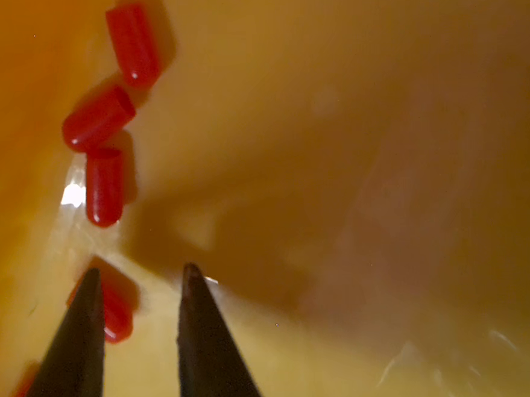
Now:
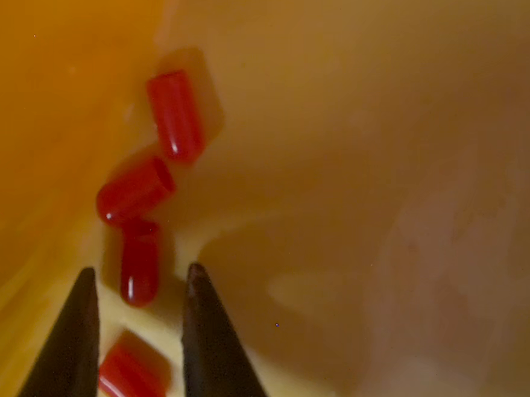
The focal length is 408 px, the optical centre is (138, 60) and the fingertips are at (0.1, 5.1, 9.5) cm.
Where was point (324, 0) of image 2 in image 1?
out of view
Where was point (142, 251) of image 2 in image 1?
[106, 174]
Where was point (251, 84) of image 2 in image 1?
[203, 13]
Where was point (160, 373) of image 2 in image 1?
[127, 295]
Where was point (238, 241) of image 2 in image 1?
[195, 164]
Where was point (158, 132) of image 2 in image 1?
[118, 61]
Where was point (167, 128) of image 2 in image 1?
[126, 57]
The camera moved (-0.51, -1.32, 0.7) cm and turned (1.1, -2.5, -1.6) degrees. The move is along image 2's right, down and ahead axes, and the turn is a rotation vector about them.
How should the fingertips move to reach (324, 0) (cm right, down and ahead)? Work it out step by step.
Match in image 1: out of view, so can't triangulate
Estimated depth ≈ 8.3 cm
Right of the camera = (x − centre x) × depth / focal length = (324 − 138) × 8.3 / 408 = 3.8 cm
Down from the camera = (y − centre y) × depth / focal length = (0 − 60) × 8.3 / 408 = -1.2 cm
Offset = (right, down, depth) − fingertips = (3.8, -1.2, 8.3) − (0.1, 5.1, 9.5) = (3.7, -6.3, -1.2) cm
Is that point where the fingertips would close? no
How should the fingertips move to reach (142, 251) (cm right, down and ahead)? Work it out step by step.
Match in image 1: (106, 174)
Lens distortion: small
Without the rotation = (106, 174) rotated by (-1.1, 2.5, 1.6) degrees = (120, 181)
Shift in y = 181 − 251 = -70 px
Pixels from centre = 181 − 60 = 121 px
Depth = (focal length × move down − pixels from centre × move ahead) / shift = (408 × (-1.32) − 121 × 0.7) / (-70) = (-538.56 − 84.7) / (-70) = -623.26 / (-70) = 8.9 cm
Right of the camera ≈ 0.1 cm
Down from the camera ≈ 3.9 cm
Offset = (right, down, depth) − fingertips = (0.1, 3.9, 8.9) − (0.1, 5.1, 9.5) = (0.0, -1.2, -0.6) cm
Is that point where the fingertips would close? maybe
